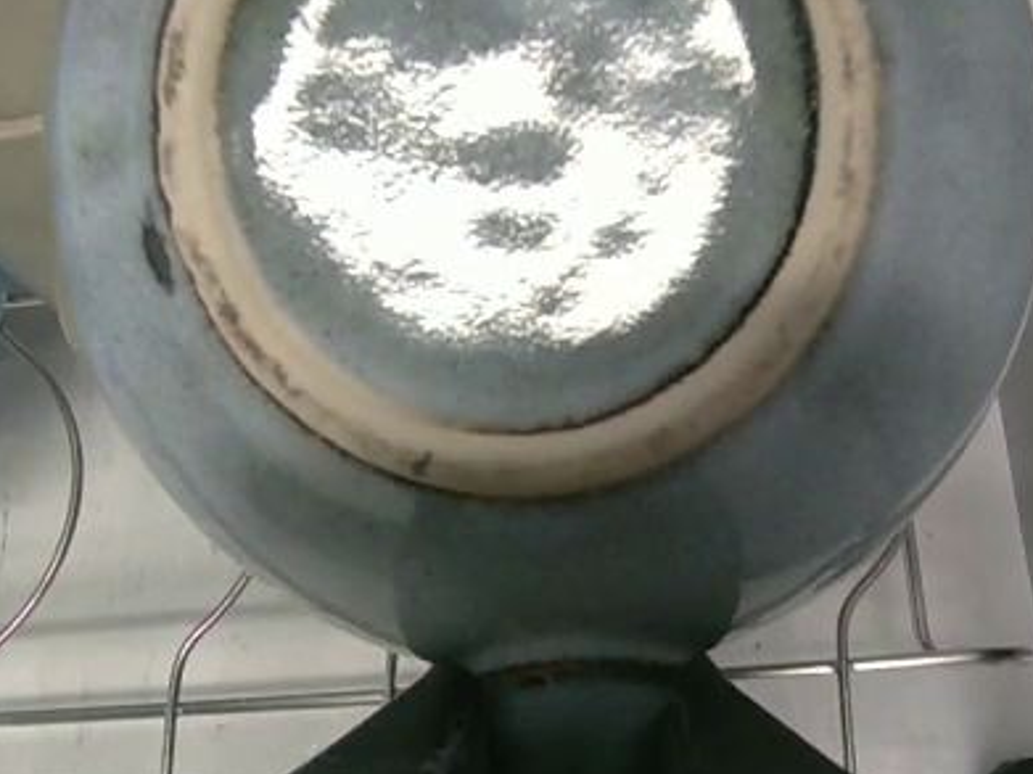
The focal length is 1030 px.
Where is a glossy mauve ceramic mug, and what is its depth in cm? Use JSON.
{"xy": [550, 225], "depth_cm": 8.3}
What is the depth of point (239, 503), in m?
0.09
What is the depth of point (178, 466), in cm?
8.9
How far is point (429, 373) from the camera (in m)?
0.08
